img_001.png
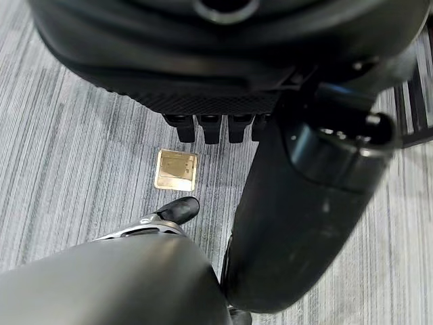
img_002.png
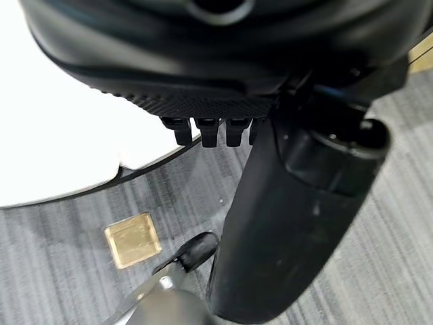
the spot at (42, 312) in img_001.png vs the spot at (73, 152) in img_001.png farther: the spot at (73, 152) in img_001.png
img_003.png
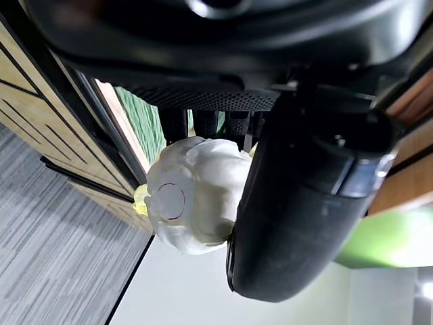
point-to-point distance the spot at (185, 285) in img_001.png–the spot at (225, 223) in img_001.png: 552 millimetres
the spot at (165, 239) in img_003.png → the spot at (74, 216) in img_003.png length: 1367 millimetres
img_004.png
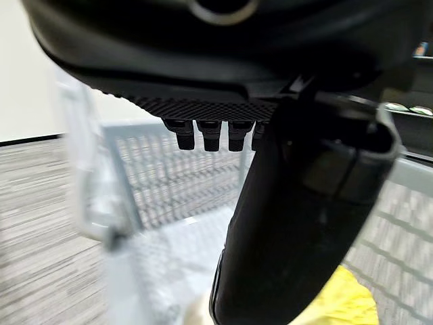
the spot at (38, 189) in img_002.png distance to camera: 232 millimetres
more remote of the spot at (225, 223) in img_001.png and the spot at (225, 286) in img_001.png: the spot at (225, 223) in img_001.png
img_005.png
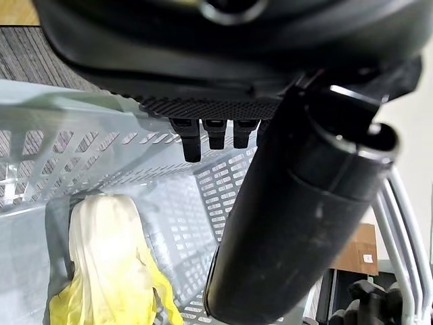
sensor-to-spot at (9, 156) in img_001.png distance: 565 millimetres
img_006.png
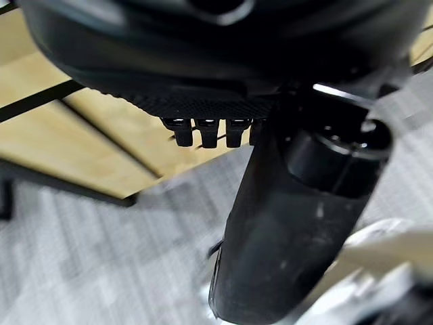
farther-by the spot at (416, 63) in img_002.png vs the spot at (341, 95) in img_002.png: 632 millimetres
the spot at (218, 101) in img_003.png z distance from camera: 76 millimetres
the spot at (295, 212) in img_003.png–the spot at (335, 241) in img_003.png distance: 15 millimetres
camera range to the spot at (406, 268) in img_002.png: 638 millimetres
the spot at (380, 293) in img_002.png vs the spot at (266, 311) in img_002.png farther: the spot at (380, 293) in img_002.png
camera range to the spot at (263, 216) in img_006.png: 64 millimetres
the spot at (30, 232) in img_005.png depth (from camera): 227 millimetres
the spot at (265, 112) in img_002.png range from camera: 81 millimetres
